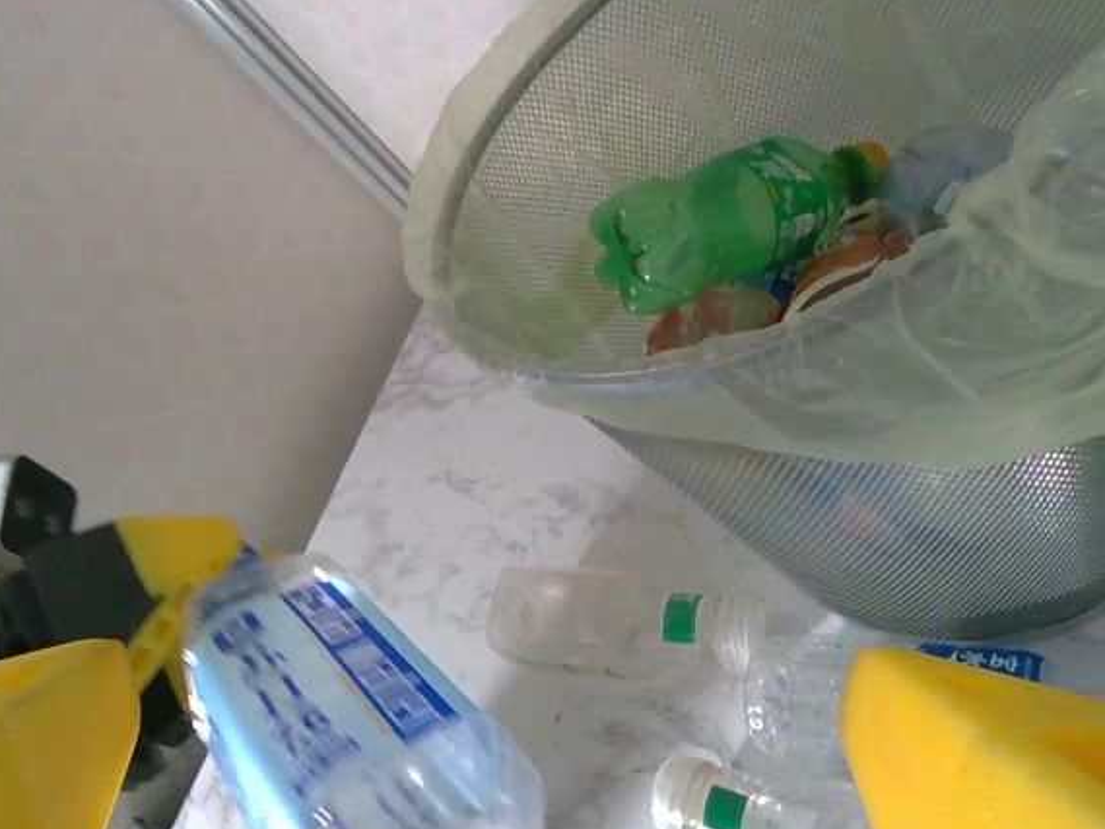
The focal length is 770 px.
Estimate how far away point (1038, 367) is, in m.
0.186
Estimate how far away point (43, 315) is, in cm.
67.0
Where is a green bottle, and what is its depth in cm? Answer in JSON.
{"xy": [719, 214], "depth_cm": 34.6}
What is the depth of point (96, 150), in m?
0.710
